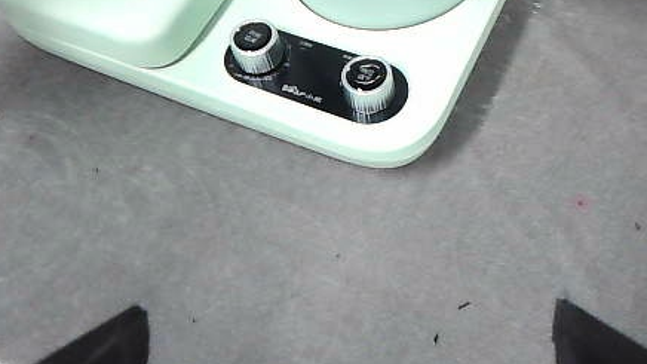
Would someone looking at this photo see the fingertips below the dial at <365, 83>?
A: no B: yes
B
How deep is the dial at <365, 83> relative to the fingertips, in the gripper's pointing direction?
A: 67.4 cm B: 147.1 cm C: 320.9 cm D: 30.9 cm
D
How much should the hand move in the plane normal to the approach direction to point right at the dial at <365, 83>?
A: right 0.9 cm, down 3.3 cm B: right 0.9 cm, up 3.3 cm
A
